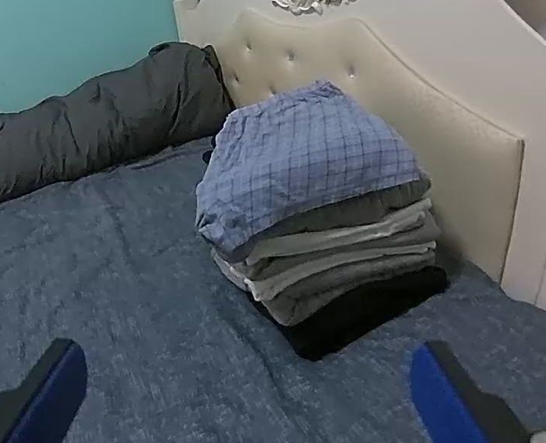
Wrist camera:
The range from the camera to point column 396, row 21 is 66.7 centimetres.
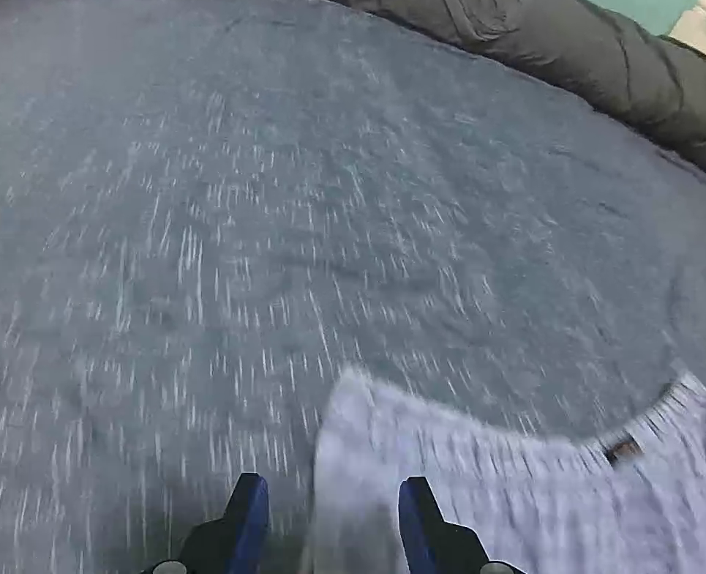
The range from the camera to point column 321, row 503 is 14.0 centimetres.
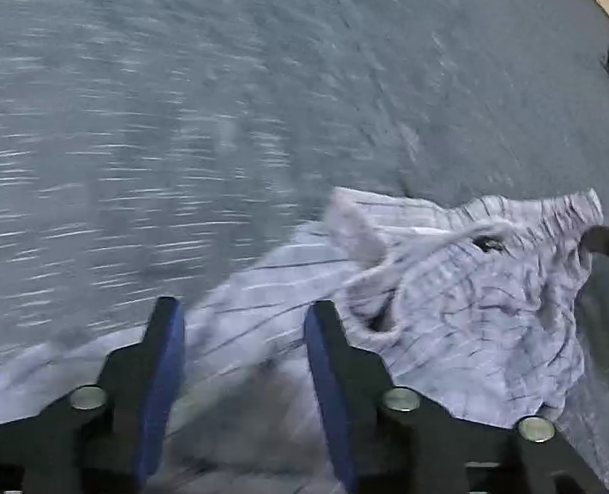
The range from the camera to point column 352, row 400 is 9.0 centimetres.
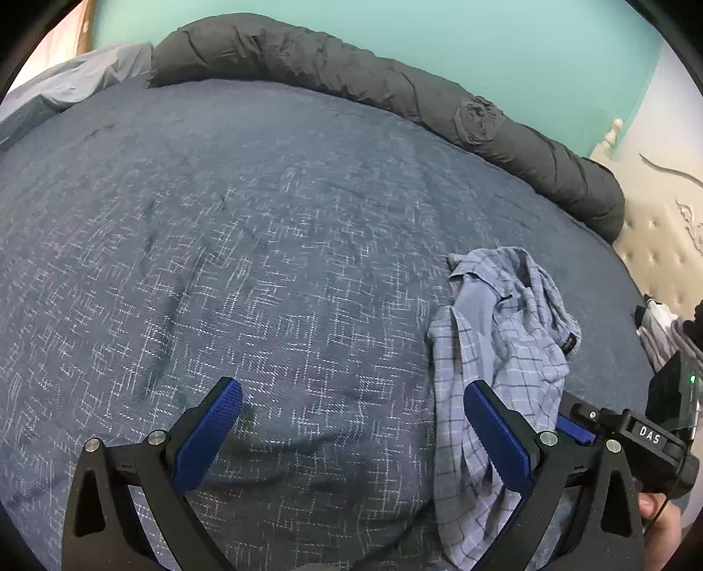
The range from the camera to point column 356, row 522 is 10.9 centimetres.
